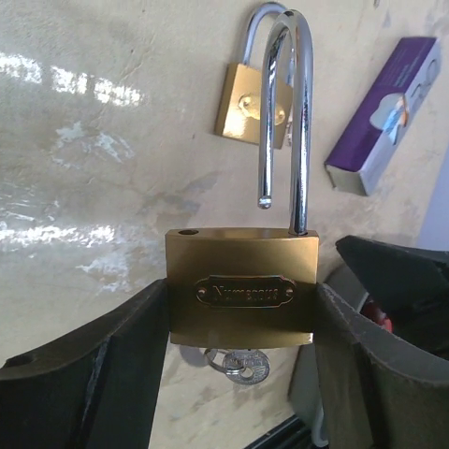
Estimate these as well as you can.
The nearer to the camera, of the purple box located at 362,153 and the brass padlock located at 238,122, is the brass padlock.
